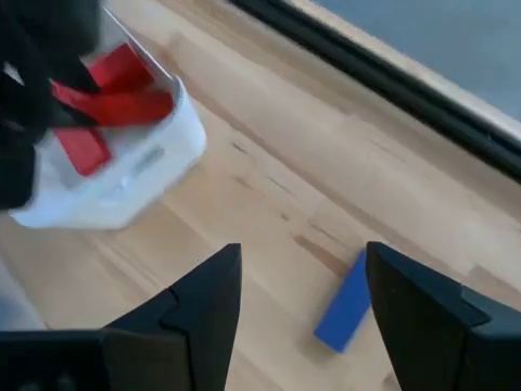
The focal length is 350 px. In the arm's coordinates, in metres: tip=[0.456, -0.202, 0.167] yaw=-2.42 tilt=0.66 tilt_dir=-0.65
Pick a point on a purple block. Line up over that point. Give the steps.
Purple block: pixel (343, 304)
Spot straight below the gripper: (323, 281)
Offset right in the image ≈ 0.015 m
Offset up in the image ≈ -0.017 m
Image right, in the arm's axes = (cos(yaw), sin(yaw)) = (cos(-2.42), sin(-2.42)) = (-0.751, -0.661)
Image up, in the arm's axes = (-sin(yaw), cos(yaw)) = (0.661, -0.751)
Move = offset right × image right + offset up × image up = 0.015 × (-0.751, -0.661) + (-0.017) × (0.661, -0.751) = (-0.023, 0.003) m
Target = tip + move = (0.456, -0.202) + (-0.023, 0.003) = (0.433, -0.199) m
Length of the move = √((-0.023)² + 0.003²) = 0.023 m
Already lined up (within 0.02 m)? 0.023 ≥ 0.02, so no
